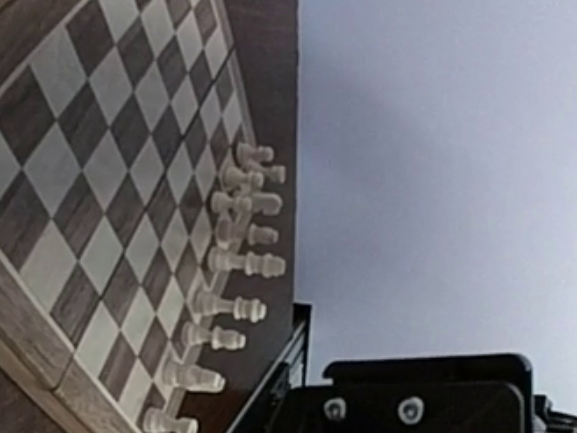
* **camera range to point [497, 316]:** 0.773 m
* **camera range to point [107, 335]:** 0.292 m
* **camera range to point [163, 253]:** 0.349 m
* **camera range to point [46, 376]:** 0.241 m
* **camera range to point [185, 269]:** 0.380 m
